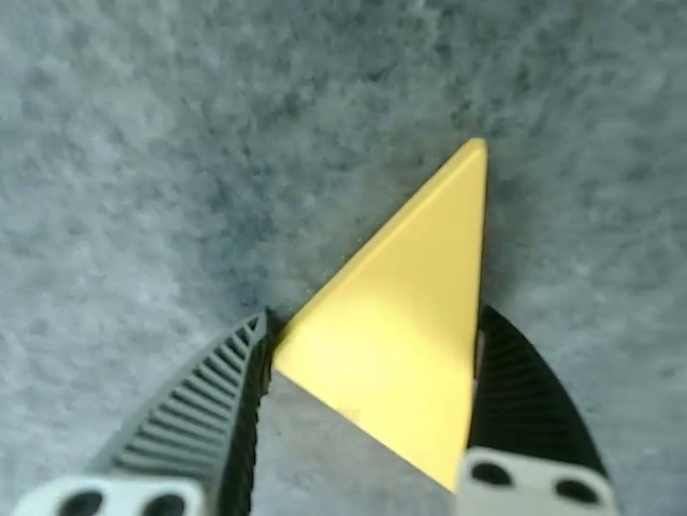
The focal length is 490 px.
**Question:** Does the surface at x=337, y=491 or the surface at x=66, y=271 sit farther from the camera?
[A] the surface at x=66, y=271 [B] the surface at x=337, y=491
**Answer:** B

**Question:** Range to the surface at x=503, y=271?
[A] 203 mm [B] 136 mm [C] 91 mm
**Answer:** B

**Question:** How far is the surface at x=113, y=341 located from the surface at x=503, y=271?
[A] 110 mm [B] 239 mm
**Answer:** A

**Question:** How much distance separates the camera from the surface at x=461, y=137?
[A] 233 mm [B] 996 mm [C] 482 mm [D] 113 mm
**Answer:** D

